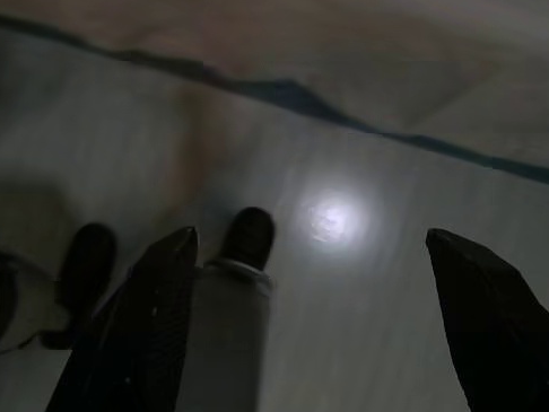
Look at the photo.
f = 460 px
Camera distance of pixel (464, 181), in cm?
65.9 centimetres
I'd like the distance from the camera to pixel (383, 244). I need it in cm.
65.3 centimetres
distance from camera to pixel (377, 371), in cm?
66.1 centimetres
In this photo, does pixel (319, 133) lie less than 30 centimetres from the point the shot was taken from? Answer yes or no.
No
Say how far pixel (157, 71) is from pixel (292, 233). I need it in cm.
30.0 centimetres
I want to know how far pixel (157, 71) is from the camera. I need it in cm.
64.6 centimetres
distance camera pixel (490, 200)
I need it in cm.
66.0 centimetres
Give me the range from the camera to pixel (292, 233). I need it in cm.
65.7 centimetres
